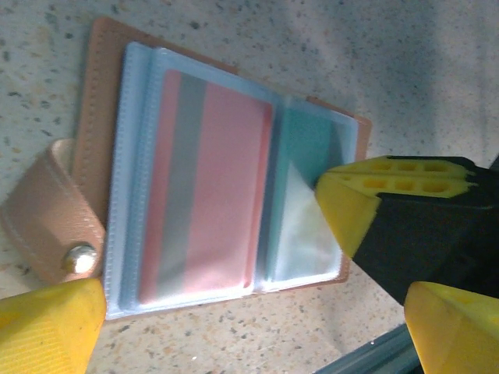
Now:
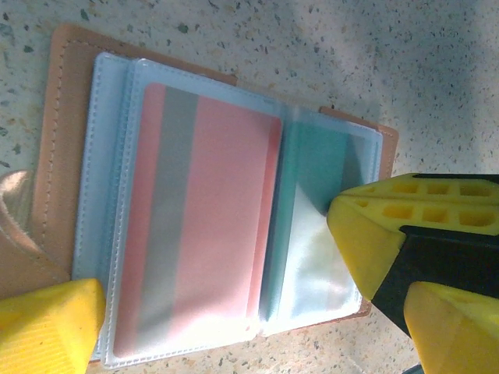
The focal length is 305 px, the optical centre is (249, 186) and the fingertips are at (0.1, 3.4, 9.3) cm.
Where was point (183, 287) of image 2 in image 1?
[194, 245]
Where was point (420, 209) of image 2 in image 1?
[393, 181]
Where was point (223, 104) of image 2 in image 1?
[228, 90]
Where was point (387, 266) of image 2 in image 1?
[366, 226]
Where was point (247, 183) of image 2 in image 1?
[247, 158]
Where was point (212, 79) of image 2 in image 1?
[218, 69]
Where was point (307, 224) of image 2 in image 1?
[298, 196]
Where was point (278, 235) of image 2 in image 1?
[274, 205]
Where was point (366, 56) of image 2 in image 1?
[344, 57]
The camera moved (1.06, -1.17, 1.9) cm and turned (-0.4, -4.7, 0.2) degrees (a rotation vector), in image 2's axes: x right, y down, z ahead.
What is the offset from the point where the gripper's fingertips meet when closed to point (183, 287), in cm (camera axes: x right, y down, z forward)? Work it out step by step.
Match in image 1: (194, 245)
Lens distortion: small
Corrected for the turn = (194, 245) rotated by (0.4, 4.7, -0.2) degrees = (220, 242)
Parallax in y = 242 - 287 = -45 px
Pixels from centre = 242 - 186 = 56 px
Depth = (focal length * move down - pixels from centre * move ahead) / parallax = (305 * (-1.17) - 56 * 1.9) / (-45) = (-356.85 - 106.4) / (-45) = -463.25 / (-45) = 10.3 cm
Right of the camera = (x - centre x) * depth / focal length = (183 - 249) * 10.3 / 305 = -2.2 cm
Down from the camera = (y - centre y) * depth / focal length = (287 - 186) * 10.3 / 305 = 3.4 cm
From the fingertips = (right, down, depth) - fingertips = (-2.2, 3.4, 10.3) - (0.1, 3.4, 9.3) = (-2.3, 0.0, 1.0) cm
Between the fingers? maybe
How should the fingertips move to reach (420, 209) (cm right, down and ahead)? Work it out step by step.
Match in image 1: (393, 181)
Lens distortion: small
Corrected for the turn = (393, 181) rotated by (0.4, 4.7, -0.2) degrees = (425, 178)
Parallax in y = 178 - 209 = -31 px
Pixels from centre = 178 - 186 = -8 px
Depth = (focal length * move down - pixels from centre * move ahead) / parallax = (305 * (-1.17) - (-8) * 1.9) / (-31) = (-356.85 - (-15.2)) / (-31) = -341.65 / (-31) = 11.0 cm
Right of the camera = (x - centre x) * depth / focal length = (420 - 249) * 11.0 / 305 = 6.2 cm
Down from the camera = (y - centre y) * depth / focal length = (209 - 186) * 11.0 / 305 = 0.8 cm
From the fingertips = (right, down, depth) - fingertips = (6.2, 0.8, 11.0) - (0.1, 3.4, 9.3) = (6.1, -2.6, 1.7) cm
Between the fingers? no
